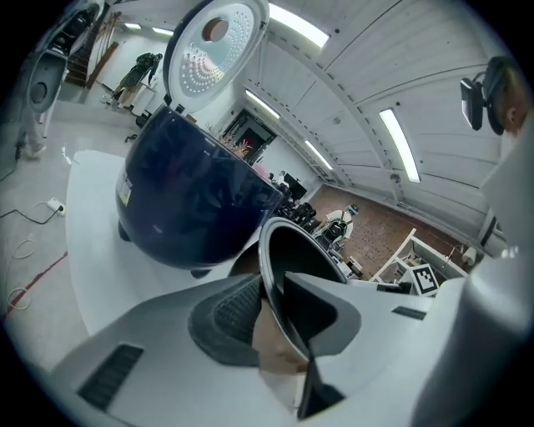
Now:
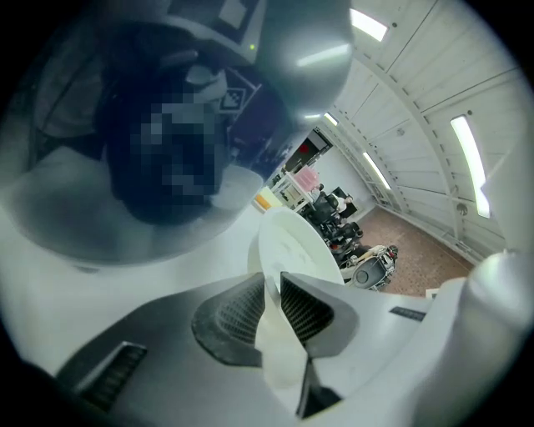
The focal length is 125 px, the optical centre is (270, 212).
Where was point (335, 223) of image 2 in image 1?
[290, 206]
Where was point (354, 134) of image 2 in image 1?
[295, 125]
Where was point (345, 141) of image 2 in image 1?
[287, 131]
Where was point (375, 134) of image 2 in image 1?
[314, 123]
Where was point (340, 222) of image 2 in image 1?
[294, 204]
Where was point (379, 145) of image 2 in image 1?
[318, 132]
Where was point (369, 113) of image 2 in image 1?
[308, 105]
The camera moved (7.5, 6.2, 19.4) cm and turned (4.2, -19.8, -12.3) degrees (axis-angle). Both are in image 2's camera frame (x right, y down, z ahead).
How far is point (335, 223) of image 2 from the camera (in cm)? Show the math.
In image 1: (290, 206)
Lens distortion: small
With the camera's turn undone = (290, 206) rotated by (-4.2, 19.8, 12.3) degrees = (339, 225)
Disparity in x = 339 - 335 = 4 px, too small to triangulate
Estimated depth ≈ 398.4 cm
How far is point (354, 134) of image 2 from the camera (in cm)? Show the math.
In image 1: (295, 125)
Lens distortion: too large to triangulate
Estimated depth ≈ 269.6 cm
